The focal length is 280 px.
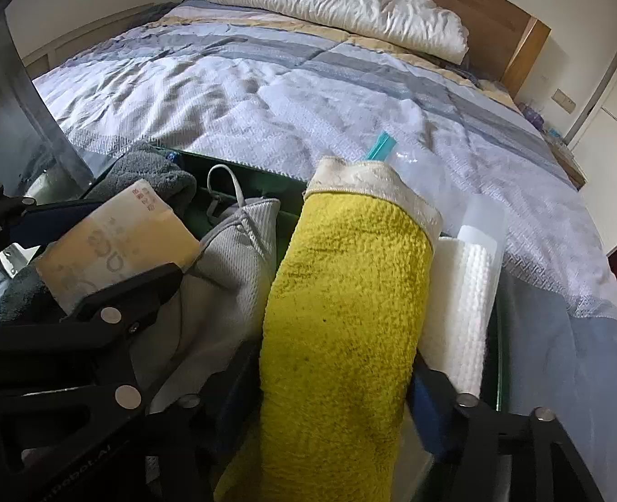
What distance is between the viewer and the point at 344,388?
0.082 metres

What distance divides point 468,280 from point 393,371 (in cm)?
7.3

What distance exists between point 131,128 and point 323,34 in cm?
79.3

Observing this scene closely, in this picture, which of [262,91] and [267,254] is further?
[262,91]

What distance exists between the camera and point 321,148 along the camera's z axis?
0.850ft

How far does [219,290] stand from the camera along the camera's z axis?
132mm

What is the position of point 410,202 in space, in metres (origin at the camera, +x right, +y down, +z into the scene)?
(0.044, -0.022, 0.117)

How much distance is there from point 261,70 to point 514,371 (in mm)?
518

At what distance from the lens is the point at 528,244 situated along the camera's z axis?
0.234m

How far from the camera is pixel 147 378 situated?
0.326 feet

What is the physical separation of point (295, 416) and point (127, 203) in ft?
0.393

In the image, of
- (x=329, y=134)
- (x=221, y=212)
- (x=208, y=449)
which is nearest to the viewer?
(x=208, y=449)

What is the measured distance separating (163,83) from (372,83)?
0.356 meters

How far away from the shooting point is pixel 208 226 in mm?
186

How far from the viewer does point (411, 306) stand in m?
0.098

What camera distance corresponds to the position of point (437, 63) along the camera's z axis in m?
0.766

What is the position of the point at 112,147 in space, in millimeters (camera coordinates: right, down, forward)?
(-214, -116, 236)

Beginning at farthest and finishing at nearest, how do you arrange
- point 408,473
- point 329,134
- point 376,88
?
point 376,88, point 329,134, point 408,473

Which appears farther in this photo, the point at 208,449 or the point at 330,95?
the point at 330,95

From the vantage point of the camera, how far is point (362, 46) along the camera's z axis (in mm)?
720

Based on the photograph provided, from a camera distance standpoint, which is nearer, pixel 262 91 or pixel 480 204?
pixel 480 204

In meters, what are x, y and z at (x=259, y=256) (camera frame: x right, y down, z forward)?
(-0.027, 0.003, 0.155)

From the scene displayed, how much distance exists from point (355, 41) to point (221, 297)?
38.14 inches
